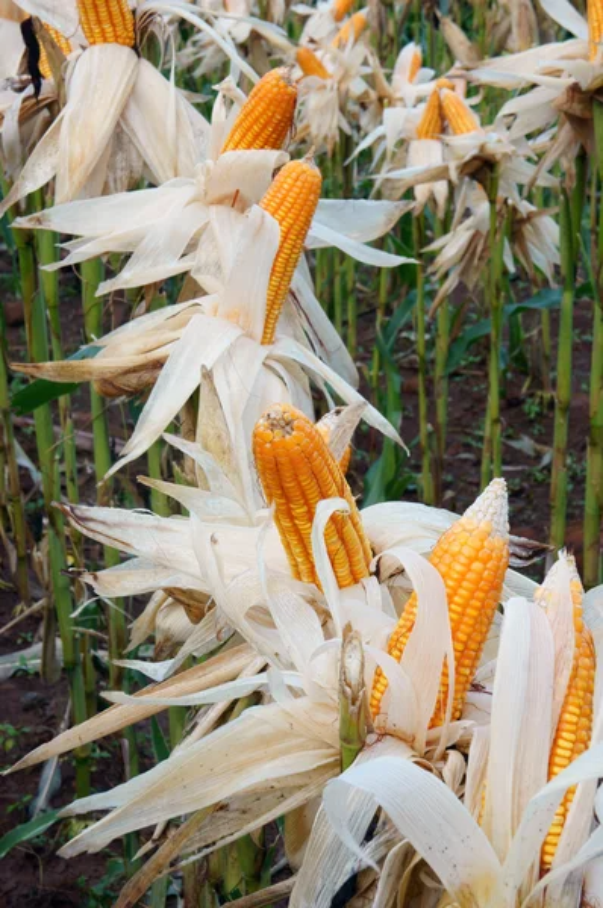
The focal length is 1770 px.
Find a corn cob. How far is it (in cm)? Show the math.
Location: (570, 716)
Edges: (546, 870), (573, 562)
Size in the image = sqrt((573 - 546)^2 + (870 - 562)^2) = 309 px
Real size ≈ 16.0 cm
Distance = focal length * real size / size in the image = 1770 * 16.0 / 309 = 91.7 cm
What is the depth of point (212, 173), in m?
1.22
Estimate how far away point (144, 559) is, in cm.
105.8
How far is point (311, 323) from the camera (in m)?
1.27
